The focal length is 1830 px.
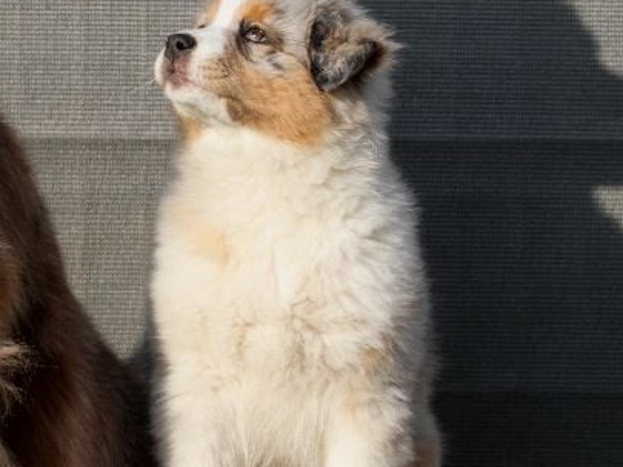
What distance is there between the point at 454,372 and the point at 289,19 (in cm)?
119

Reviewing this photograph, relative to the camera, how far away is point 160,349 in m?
3.63

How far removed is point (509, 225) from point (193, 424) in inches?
47.7

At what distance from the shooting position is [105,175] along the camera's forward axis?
170 inches

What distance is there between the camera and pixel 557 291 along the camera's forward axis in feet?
14.7

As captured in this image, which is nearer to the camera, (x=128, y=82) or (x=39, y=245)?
(x=39, y=245)

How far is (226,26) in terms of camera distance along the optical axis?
366 cm

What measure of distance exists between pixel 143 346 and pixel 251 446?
81cm

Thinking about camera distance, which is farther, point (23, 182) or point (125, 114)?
point (125, 114)

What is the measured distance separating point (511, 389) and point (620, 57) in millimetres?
838

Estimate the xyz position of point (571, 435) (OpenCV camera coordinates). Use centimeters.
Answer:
(62, 49, 454)

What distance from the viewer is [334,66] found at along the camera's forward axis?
11.8 ft

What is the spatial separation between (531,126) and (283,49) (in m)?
0.99

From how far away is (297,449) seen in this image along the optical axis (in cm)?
356

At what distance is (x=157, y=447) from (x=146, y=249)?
82 cm

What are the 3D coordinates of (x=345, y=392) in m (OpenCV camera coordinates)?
(0.06, 0.30, 3.49)

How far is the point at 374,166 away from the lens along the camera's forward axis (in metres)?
3.65

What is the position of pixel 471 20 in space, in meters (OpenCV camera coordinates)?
(0.38, -0.51, 4.39)

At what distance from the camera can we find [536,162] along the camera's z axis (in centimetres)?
444

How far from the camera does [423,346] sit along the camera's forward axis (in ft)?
12.1
